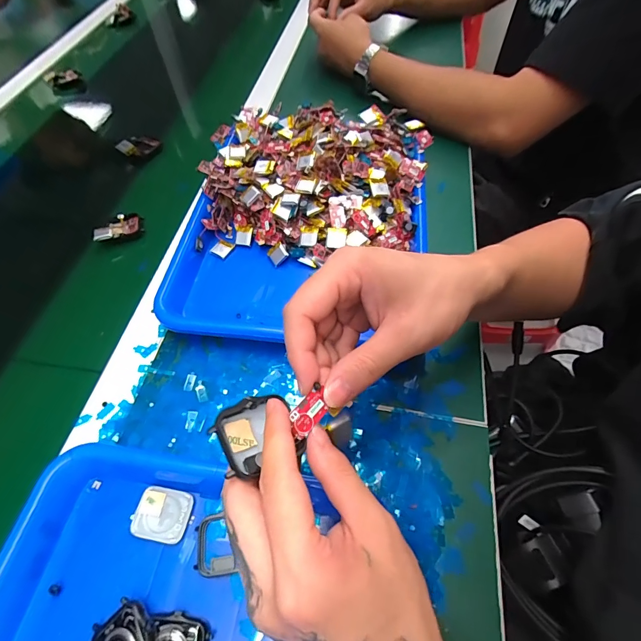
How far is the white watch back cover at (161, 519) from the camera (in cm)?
26.6
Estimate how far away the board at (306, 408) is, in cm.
19.7
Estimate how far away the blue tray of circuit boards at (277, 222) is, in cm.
40.2
